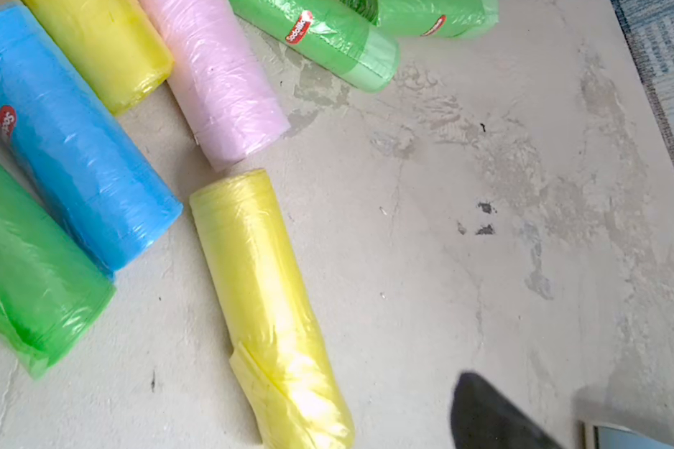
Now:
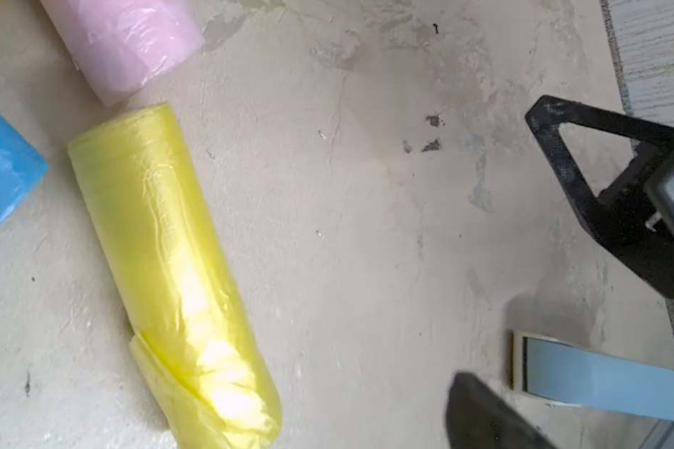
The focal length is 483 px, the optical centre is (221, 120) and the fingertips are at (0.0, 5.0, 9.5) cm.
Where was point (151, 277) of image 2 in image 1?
[251, 298]
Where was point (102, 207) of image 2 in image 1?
[213, 243]
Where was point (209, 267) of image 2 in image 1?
[295, 295]
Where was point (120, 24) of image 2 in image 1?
[233, 111]
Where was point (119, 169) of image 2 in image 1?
[227, 215]
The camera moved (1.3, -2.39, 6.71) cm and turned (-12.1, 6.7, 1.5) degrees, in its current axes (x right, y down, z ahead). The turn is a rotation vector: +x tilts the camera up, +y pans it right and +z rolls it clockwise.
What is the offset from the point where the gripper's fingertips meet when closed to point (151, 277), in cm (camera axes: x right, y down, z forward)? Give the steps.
In image 1: (251, 298)
Lens distortion: small
With the camera's turn undone = (251, 298) rotated by (12.1, -6.7, -1.5) degrees = (197, 189)
Disparity in y = 189 - 277 = -88 px
Pixels from centre = 189 - 120 = 69 px
Depth = (focal length * move down - pixels from centre * move ahead) / disparity = (483 * (-2.39) - 69 * 6.71) / (-88) = (-1154.37 - 462.99) / (-88) = -1617.36 / (-88) = 18.4 cm
Right of the camera: about -2.6 cm
Down from the camera: about 5.6 cm
From the fingertips = (right, down, depth) - fingertips = (-2.6, 5.6, 18.4) - (0.0, 5.0, 9.5) = (-2.6, 0.6, 8.9) cm
Would the fingertips close on that exact spot? no
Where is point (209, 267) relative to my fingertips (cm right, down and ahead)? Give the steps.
In image 1: (295, 295)
Lens distortion: small
With the camera's turn undone = (295, 295) rotated by (12.1, -6.7, -1.5) degrees = (238, 184)
Disparity in y = 184 - 267 = -83 px
Pixels from centre = 184 - 120 = 64 px
Depth = (focal length * move down - pixels from centre * move ahead) / disparity = (483 * (-2.39) - 64 * 6.71) / (-83) = (-1154.37 - 429.44) / (-83) = -1583.81 / (-83) = 19.1 cm
Right of the camera: about -0.5 cm
Down from the camera: about 5.4 cm
From the fingertips = (right, down, depth) - fingertips = (-0.5, 5.4, 19.1) - (0.0, 5.0, 9.5) = (-0.5, 0.4, 9.6) cm
Would the fingertips close on that exact spot? no
